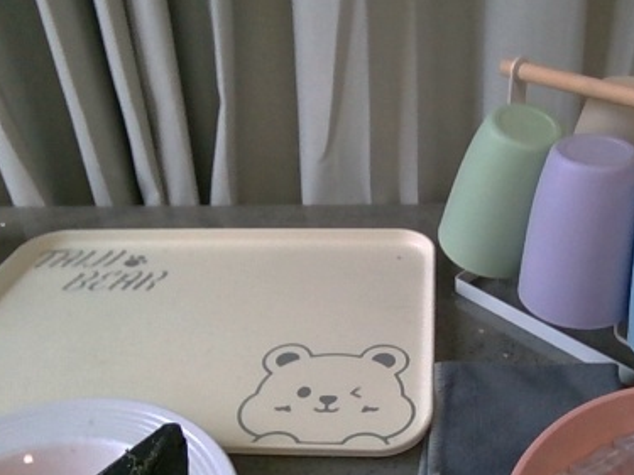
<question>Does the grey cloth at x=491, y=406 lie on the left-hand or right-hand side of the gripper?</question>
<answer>Should be right.</answer>
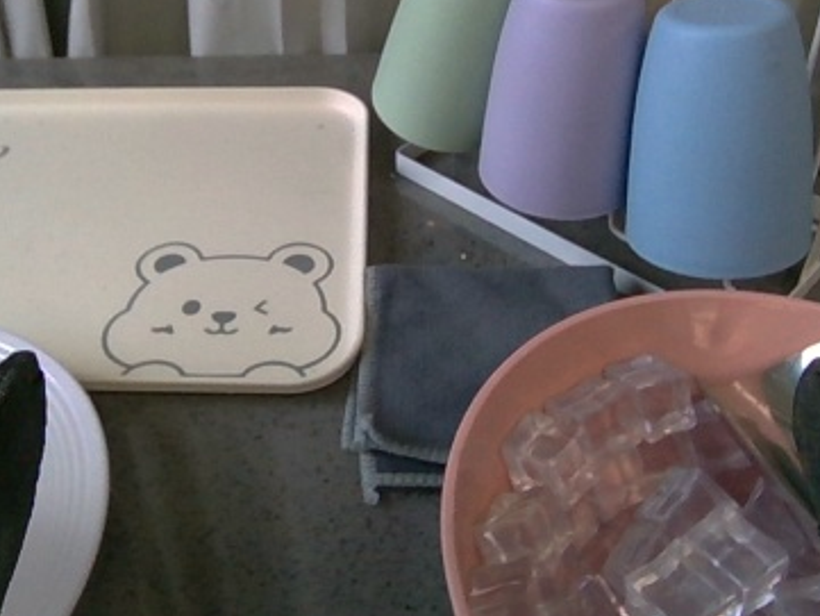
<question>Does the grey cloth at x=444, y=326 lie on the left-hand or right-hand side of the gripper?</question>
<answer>Should be right.</answer>
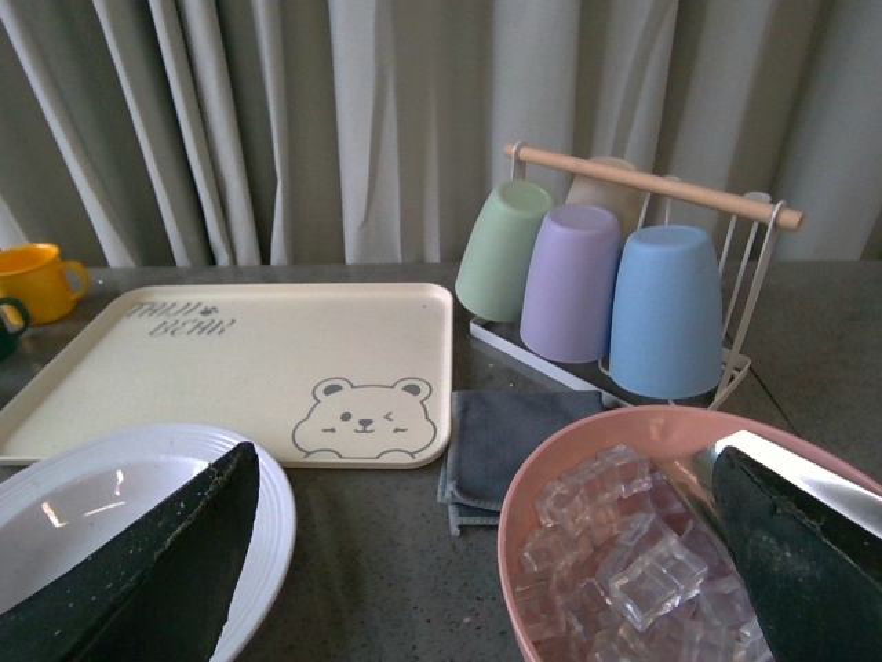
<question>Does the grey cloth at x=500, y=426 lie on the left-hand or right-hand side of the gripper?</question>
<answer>Should be right.</answer>
